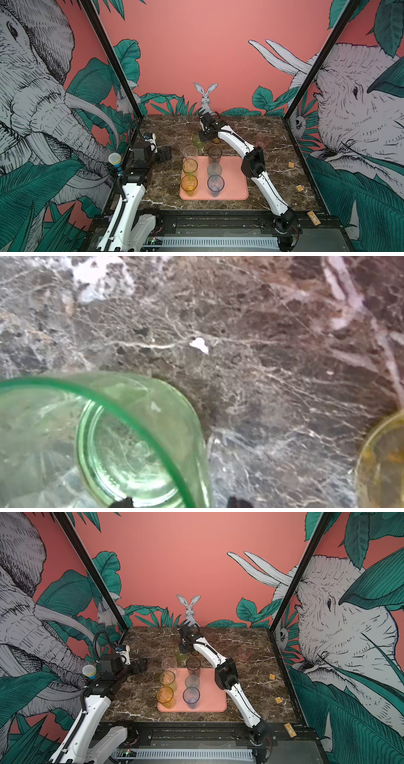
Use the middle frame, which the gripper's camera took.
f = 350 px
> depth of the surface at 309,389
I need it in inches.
About 6.5 inches.
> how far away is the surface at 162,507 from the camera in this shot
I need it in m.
About 0.176 metres.
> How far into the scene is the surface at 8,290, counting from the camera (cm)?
About 17.6 centimetres.
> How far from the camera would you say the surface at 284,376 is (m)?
About 0.167 metres.
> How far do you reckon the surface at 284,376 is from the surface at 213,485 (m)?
About 0.058 metres.
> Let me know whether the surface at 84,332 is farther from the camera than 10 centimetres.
Yes.
